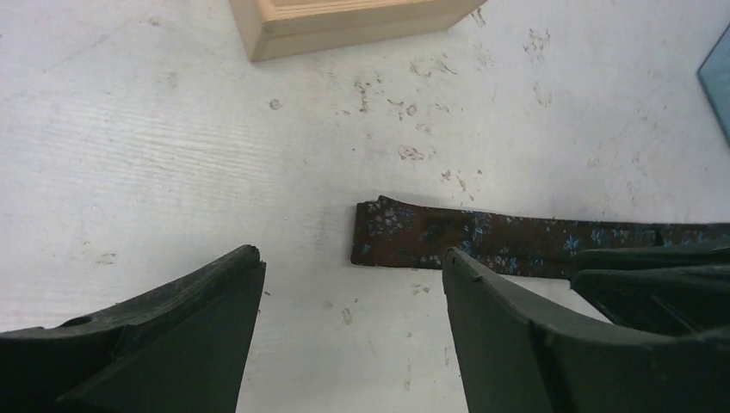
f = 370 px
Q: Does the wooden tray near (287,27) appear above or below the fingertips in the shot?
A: In the shot, the wooden tray near (287,27) is above the fingertips.
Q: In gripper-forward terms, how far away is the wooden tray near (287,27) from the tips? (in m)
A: About 0.113 m, forward only.
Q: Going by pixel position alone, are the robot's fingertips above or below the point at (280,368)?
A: In the image, the robot's fingertips are above the point at (280,368).
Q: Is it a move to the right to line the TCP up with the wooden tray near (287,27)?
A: no
